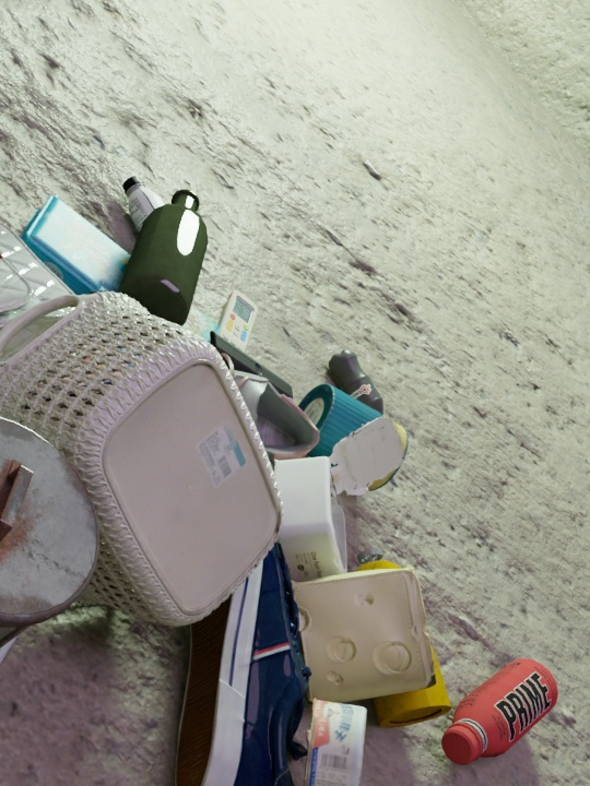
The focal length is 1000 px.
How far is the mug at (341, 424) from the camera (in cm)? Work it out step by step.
Opposite edges: (301, 399), (406, 457)
True size: about 13.2 cm
Size in pixels = sqrt((406 - 301)^2 + (457 - 399)^2) = 120 px
Depth = focal length * true size / size in pixels = 1000 * 13.2 / 120 = 110.0 cm
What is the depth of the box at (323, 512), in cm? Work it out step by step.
Opposite edges: (389, 418), (294, 580)
True size: about 18.3 cm
Size in pixels = sqrt((389 - 294)^2 + (580 - 418)^2) = 188 px
Depth = focal length * true size / size in pixels = 1000 * 18.3 / 188 = 97.3 cm
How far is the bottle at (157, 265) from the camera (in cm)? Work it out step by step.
Opposite edges: (190, 191), (149, 312)
True size: about 12.9 cm
Size in pixels = sqrt((190 - 149)^2 + (312 - 191)^2) = 128 px
Depth = focal length * true size / size in pixels = 1000 * 12.9 / 128 = 100.8 cm
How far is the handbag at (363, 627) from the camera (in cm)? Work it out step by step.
Opposite edges: (354, 571), (374, 698)
True size: about 11.5 cm
Size in pixels = sqrt((374 - 354)^2 + (698 - 571)^2) = 129 px
Depth = focal length * true size / size in pixels = 1000 * 11.5 / 129 = 89.1 cm
